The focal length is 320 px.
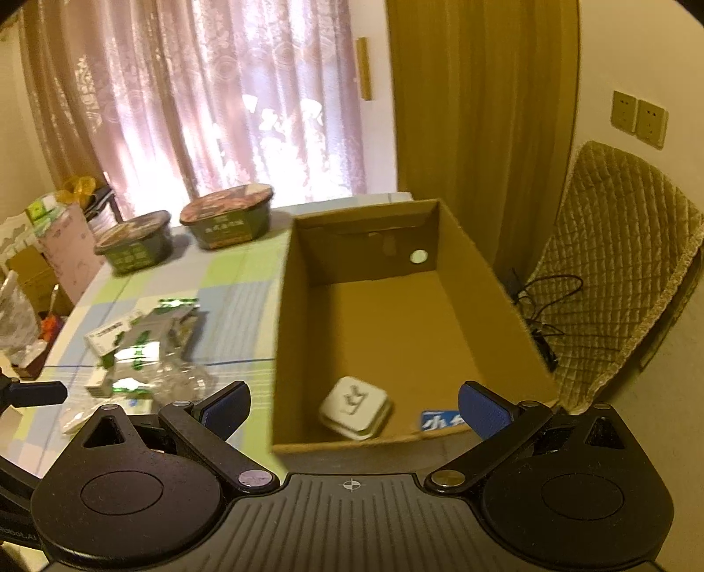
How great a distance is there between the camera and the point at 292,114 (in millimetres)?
1323

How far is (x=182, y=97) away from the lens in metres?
1.15

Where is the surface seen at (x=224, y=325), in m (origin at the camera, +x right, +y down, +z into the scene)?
(-0.197, 0.030, 0.484)

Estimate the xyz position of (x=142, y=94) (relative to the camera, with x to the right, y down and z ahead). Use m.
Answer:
(-0.974, -0.987, 1.068)

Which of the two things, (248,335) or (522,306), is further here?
(522,306)

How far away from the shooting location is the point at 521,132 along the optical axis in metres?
0.66

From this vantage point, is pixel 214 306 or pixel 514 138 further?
pixel 514 138

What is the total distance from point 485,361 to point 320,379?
0.20m

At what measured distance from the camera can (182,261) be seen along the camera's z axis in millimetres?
632

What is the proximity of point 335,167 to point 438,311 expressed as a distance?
4.194ft

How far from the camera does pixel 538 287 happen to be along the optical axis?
32.06 inches

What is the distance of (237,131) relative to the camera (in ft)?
4.40

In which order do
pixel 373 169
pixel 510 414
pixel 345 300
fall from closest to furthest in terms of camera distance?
pixel 510 414 < pixel 345 300 < pixel 373 169

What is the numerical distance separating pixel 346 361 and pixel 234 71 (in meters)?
1.44

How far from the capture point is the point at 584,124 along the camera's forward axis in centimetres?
58.9

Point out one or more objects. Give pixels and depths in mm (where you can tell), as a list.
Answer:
- white plug (355,407): 327 mm
- blue floss case (440,420)
- quilted chair (616,273): 529 mm
- box (396,335): 435 mm

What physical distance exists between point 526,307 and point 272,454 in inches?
32.70

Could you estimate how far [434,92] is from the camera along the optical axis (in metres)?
0.59
